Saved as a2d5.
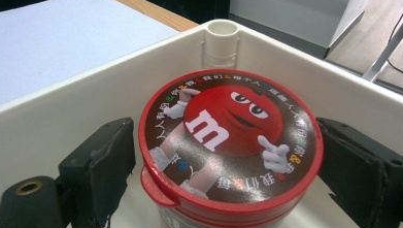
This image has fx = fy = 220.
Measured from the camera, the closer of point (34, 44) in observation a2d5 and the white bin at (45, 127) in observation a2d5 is the white bin at (45, 127) in observation a2d5.
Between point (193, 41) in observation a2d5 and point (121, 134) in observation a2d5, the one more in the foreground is point (121, 134) in observation a2d5.
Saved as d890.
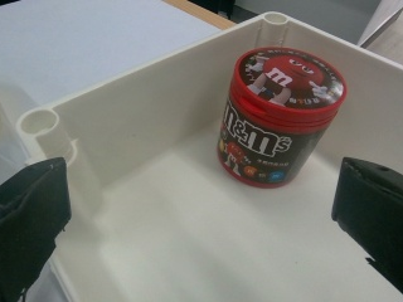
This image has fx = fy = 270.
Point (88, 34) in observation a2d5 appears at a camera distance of 27.9 cm.
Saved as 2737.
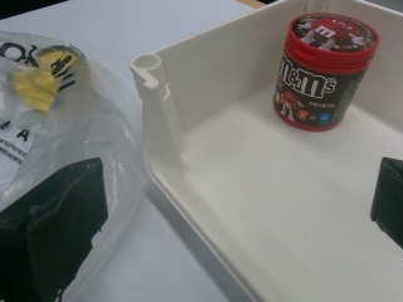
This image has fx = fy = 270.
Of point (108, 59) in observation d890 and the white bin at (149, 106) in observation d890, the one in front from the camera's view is the white bin at (149, 106) in observation d890.
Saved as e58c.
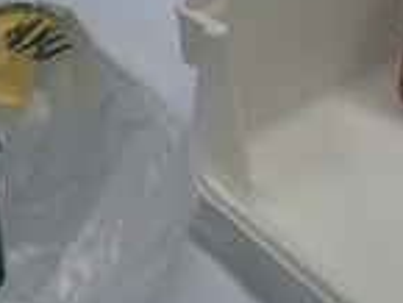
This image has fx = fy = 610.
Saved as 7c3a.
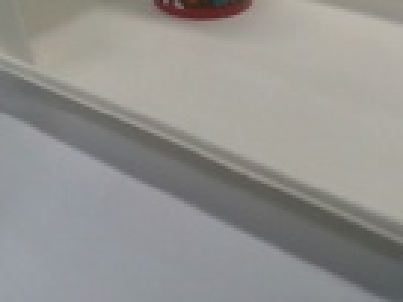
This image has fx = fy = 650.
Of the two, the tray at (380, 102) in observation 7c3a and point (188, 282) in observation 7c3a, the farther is the tray at (380, 102) in observation 7c3a.
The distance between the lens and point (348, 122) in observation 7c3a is 30.3 cm.
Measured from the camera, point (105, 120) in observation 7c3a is 29.8 cm away.
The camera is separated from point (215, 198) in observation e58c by 22.8 cm.
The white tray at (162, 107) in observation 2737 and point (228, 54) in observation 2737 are 8.4 cm apart.
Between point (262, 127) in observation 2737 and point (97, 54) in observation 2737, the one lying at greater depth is point (97, 54) in observation 2737.
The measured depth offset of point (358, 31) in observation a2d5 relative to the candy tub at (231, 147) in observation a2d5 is 159.3 cm.
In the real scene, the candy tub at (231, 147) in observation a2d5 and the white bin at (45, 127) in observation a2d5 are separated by 7.2 cm, point to point.
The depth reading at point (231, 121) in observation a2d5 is 7.7 cm.
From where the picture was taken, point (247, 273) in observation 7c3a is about 23.3 cm away.
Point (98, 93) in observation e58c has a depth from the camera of 23.6 cm.
